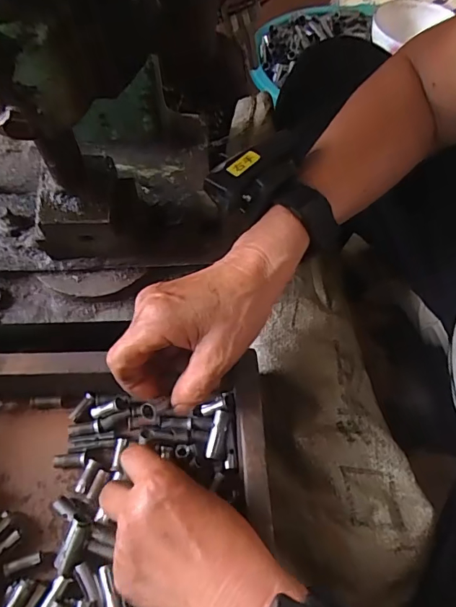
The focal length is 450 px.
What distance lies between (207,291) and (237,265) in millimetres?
29

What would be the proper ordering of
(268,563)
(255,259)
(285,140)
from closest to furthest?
(268,563)
(255,259)
(285,140)

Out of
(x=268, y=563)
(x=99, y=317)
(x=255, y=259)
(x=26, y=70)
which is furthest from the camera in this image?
(x=99, y=317)

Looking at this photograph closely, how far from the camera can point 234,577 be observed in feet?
0.800

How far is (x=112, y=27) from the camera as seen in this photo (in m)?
0.216

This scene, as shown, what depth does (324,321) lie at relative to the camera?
15.76 inches

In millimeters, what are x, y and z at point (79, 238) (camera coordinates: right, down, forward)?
(-114, -49, 344)

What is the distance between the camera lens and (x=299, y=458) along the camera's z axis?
0.361 meters

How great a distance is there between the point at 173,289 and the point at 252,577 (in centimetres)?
17.0

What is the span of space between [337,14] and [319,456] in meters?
0.785

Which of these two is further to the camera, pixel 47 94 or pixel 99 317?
pixel 99 317

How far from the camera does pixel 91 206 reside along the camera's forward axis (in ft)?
1.060

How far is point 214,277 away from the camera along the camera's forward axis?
0.969 ft

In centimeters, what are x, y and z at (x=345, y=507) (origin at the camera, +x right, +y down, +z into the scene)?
(9.0, 15.7, 34.7)

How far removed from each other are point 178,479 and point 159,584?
55mm

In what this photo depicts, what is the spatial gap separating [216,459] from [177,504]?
8.9 centimetres

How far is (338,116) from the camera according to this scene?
34.7 centimetres

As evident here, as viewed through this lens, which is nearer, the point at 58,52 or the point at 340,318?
the point at 58,52

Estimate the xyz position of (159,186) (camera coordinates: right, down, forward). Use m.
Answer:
(-0.064, -0.109, 0.421)

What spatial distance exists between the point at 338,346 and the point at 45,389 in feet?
0.815

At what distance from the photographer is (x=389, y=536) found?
1.104 feet

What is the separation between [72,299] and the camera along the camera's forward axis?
0.375m

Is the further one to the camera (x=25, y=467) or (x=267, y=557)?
(x=25, y=467)
